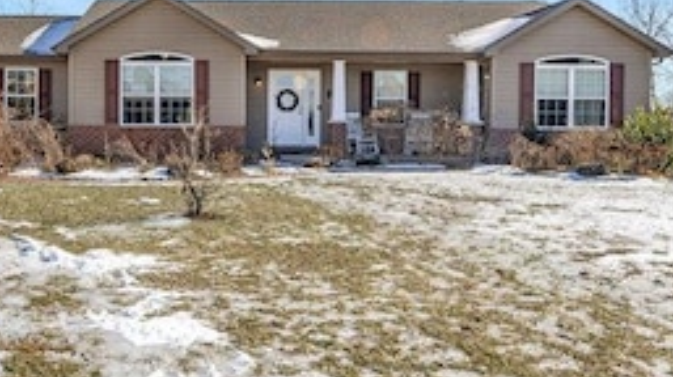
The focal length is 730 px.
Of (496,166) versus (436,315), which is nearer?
(436,315)

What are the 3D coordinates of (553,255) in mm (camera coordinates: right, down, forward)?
(1984, 611, 7383)

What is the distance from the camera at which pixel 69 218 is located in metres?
8.23

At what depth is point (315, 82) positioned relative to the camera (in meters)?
19.1

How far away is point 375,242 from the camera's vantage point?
7.73 m

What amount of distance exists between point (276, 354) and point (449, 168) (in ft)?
44.1

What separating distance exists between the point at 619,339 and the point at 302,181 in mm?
8969

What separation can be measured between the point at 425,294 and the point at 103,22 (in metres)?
13.4

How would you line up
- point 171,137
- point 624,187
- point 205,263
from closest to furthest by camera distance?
1. point 205,263
2. point 624,187
3. point 171,137

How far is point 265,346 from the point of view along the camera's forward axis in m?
4.21

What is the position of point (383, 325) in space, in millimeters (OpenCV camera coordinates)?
(265, 866, 4801)

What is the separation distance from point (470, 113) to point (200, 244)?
13.2 m

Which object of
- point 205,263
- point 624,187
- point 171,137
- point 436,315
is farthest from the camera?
point 171,137

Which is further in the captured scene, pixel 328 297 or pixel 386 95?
pixel 386 95

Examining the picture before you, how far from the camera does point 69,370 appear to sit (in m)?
3.63

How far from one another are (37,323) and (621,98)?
17376mm

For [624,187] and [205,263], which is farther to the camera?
[624,187]

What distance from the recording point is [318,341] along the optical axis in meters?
4.39

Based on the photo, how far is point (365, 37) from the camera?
19.3 meters

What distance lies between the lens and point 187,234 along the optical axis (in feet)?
24.6

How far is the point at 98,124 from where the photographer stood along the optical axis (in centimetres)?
1703

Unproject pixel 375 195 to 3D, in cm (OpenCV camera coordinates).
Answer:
(54, 8, 1163)

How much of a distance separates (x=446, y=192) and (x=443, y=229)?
139 inches
